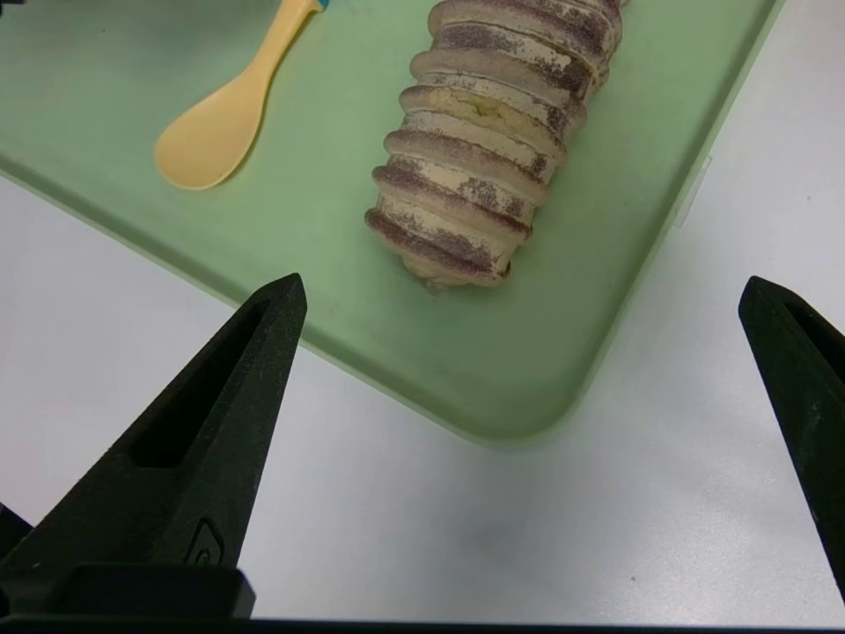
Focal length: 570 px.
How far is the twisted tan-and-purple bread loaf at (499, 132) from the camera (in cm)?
20.6
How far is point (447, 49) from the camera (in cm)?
20.0
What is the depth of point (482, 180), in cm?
19.6
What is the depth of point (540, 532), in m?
0.22
